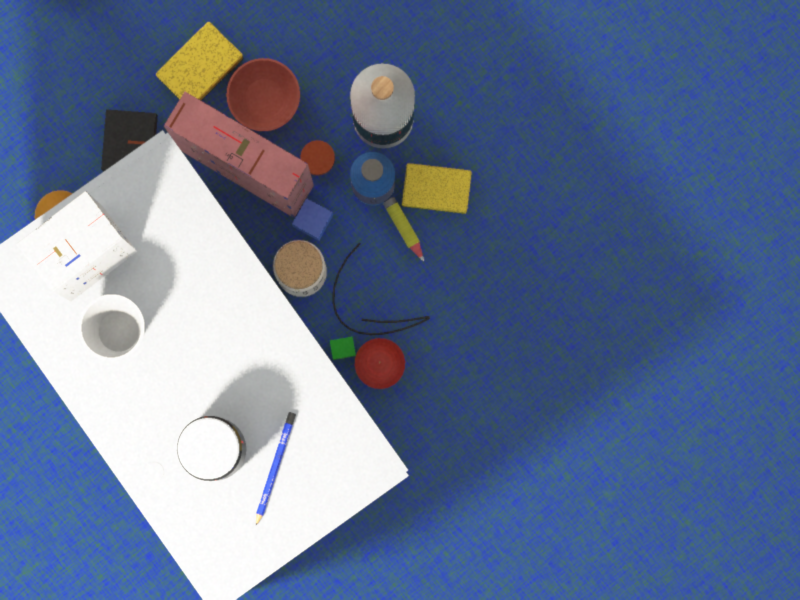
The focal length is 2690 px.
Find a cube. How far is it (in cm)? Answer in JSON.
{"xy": [312, 219], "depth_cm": 385.2}
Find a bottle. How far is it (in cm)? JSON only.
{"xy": [372, 178], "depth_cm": 371.6}
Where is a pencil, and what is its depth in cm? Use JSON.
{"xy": [275, 466], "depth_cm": 326.0}
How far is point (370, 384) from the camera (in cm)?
383.2
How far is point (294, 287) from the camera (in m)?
3.756
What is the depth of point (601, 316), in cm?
388.7
